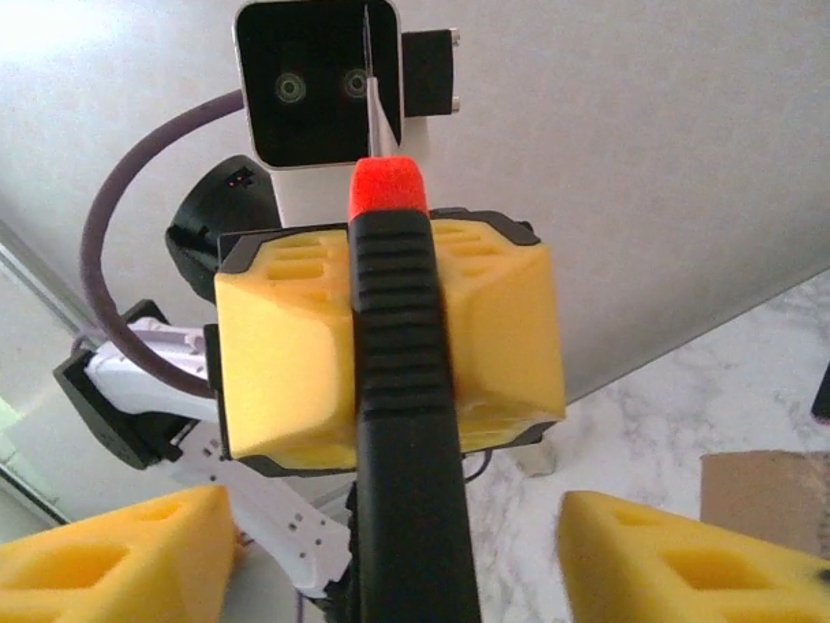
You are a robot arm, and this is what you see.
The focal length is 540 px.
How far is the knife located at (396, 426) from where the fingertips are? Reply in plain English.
Around 0.031 m to the knife located at (396, 426).
